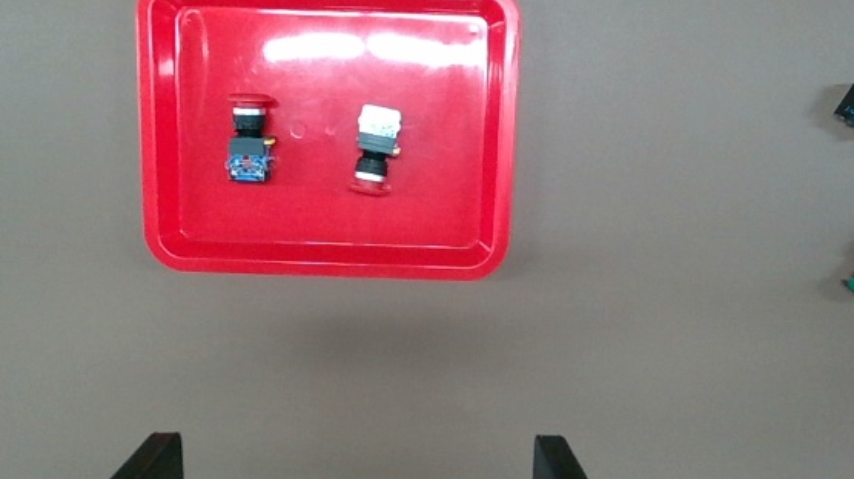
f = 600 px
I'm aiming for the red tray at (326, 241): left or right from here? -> left
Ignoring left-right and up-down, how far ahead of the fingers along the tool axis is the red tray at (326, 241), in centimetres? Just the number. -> 40.8
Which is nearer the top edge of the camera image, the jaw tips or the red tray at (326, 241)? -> the red tray at (326, 241)
